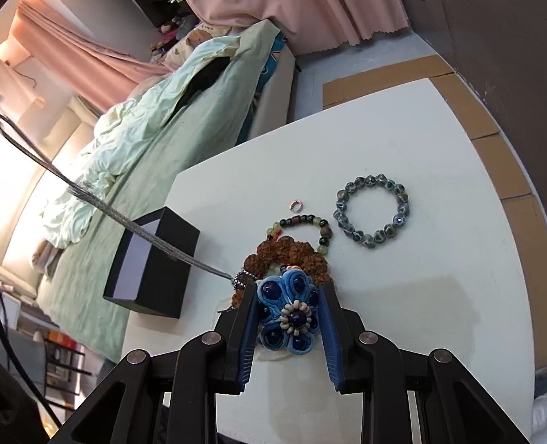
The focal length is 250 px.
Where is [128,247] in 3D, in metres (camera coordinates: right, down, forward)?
(-0.199, 0.034, 0.305)

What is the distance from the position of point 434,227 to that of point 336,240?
7.8 centimetres

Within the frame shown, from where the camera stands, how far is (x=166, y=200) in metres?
0.416

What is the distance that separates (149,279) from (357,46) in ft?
5.646

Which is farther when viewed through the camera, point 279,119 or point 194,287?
point 279,119

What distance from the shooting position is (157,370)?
62mm

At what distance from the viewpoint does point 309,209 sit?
0.751 feet

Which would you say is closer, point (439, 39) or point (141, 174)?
point (141, 174)

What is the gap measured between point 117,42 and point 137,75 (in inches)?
18.55

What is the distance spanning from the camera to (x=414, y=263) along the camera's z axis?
150 mm

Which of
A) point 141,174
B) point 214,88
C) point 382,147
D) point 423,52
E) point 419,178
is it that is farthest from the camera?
point 423,52

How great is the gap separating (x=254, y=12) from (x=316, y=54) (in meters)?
0.547

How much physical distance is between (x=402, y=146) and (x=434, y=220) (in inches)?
3.29

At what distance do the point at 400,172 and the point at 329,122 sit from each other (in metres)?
0.123

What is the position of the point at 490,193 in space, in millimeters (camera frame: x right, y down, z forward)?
(158, -22, 133)

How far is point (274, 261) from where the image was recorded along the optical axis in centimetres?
19.5

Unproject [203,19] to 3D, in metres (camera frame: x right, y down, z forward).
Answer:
(-0.447, -1.236, 1.124)

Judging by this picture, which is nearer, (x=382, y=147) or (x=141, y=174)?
(x=382, y=147)

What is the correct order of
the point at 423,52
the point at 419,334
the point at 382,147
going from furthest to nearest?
1. the point at 423,52
2. the point at 382,147
3. the point at 419,334

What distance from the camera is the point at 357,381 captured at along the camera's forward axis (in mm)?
60

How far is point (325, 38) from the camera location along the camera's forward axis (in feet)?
4.112

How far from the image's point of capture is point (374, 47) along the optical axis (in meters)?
1.183

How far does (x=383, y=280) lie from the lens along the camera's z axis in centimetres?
15.7
